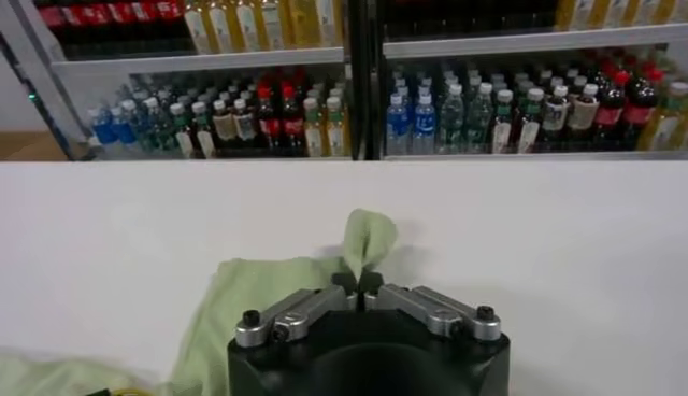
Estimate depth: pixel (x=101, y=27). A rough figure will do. 101 cm or so.
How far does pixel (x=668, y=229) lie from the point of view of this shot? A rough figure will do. Approximately 23 cm.
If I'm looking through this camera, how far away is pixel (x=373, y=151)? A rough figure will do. It's about 105 cm away.
